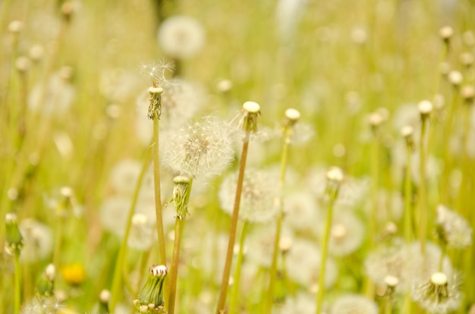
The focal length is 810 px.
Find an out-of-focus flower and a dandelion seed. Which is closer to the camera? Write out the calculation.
Out-of-focus flower: at (252, 195), depth ≈ 55.9 cm
Dandelion seed: at (199, 149), depth ≈ 46.3 cm
Comparison: 46.3 < 55.9
Closer to the camera: dandelion seed
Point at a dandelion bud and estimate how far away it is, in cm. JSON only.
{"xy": [152, 291], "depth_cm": 43.9}
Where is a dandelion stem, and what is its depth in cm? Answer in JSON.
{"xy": [124, 240], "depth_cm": 55.4}
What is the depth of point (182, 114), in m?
0.61
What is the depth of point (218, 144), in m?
0.47
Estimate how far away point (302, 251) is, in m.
0.76
